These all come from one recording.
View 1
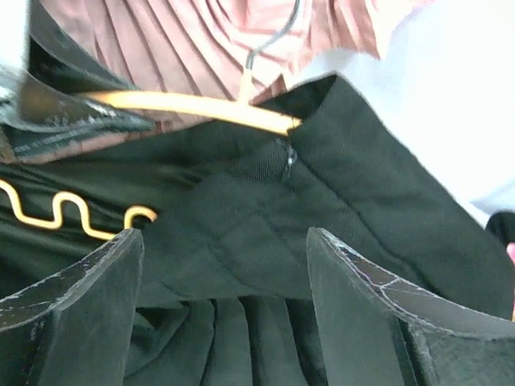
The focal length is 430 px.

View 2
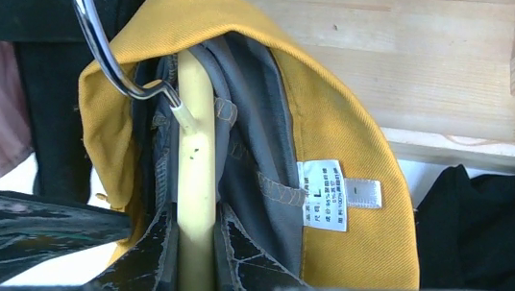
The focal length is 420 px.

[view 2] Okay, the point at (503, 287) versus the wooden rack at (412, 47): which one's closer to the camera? point at (503, 287)
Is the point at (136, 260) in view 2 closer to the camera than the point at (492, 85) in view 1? yes
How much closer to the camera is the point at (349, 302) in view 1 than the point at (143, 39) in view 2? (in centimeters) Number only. 2.9
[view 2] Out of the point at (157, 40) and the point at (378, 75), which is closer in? point at (157, 40)
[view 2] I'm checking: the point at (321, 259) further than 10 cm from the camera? yes
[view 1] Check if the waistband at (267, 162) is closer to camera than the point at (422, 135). yes
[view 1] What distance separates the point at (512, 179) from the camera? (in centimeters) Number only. 66.1
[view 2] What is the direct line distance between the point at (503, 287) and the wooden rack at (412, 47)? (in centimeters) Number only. 28.8
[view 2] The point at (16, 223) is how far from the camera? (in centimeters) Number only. 9.7
